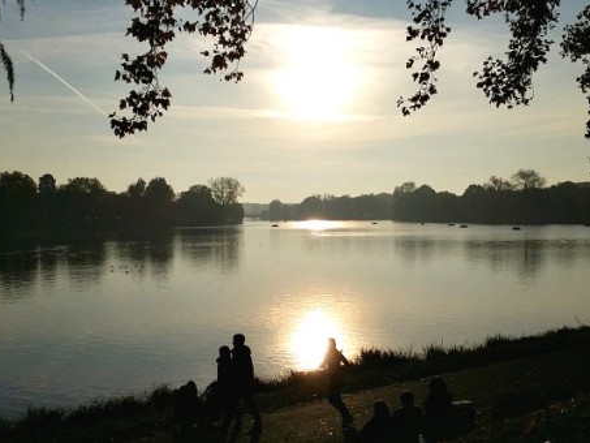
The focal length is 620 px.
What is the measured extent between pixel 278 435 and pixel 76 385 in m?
13.4

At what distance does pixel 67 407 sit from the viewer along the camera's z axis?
20.1m

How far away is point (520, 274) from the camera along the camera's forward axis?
56.1m

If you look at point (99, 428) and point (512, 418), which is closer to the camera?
point (512, 418)

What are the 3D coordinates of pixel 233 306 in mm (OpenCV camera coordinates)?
(-4063, 5682, 41279)

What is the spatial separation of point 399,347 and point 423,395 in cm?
1384

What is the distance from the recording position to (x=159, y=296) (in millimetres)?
46001

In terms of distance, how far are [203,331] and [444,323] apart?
12981mm

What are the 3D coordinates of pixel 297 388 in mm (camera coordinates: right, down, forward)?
(77, 4617, 17051)

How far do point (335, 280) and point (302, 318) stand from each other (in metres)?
19.7

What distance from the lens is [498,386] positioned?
15.2 m

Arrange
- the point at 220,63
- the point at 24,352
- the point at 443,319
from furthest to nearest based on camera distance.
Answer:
the point at 443,319
the point at 24,352
the point at 220,63

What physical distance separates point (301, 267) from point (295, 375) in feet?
166

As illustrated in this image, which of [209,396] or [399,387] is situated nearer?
[209,396]

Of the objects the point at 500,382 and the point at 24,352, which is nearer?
the point at 500,382

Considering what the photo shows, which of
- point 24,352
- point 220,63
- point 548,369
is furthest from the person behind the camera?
point 24,352

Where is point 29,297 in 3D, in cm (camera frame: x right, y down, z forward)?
(-1914, 550, 4509)

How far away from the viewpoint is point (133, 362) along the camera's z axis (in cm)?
2617

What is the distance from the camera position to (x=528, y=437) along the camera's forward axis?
953 cm

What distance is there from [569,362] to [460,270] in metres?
45.4

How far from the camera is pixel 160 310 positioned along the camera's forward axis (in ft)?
130

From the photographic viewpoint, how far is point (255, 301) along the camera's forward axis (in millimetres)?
43776

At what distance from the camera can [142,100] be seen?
7288 millimetres
